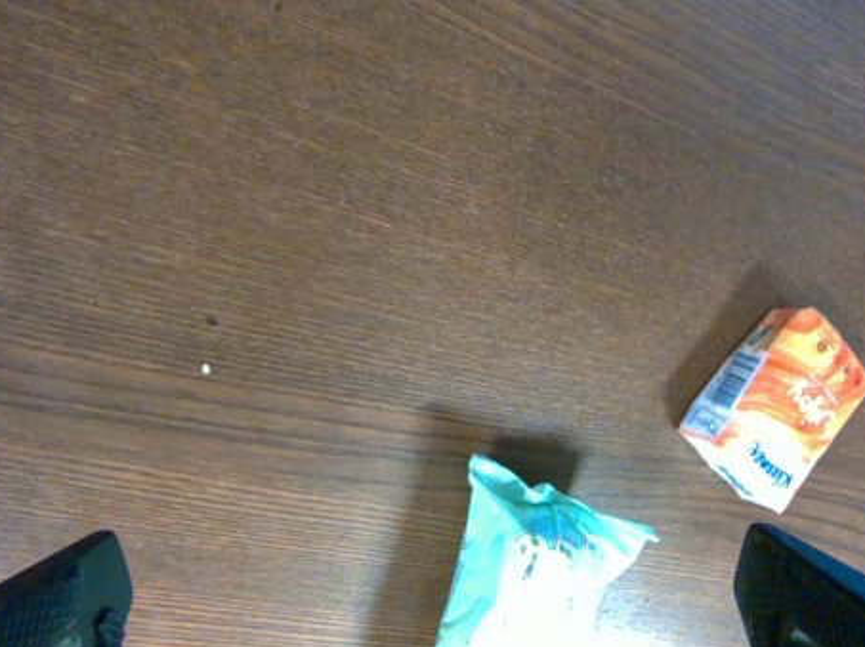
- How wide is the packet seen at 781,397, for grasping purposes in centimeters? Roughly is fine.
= 6
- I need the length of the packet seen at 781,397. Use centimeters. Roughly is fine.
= 8
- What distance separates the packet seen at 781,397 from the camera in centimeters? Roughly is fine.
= 26
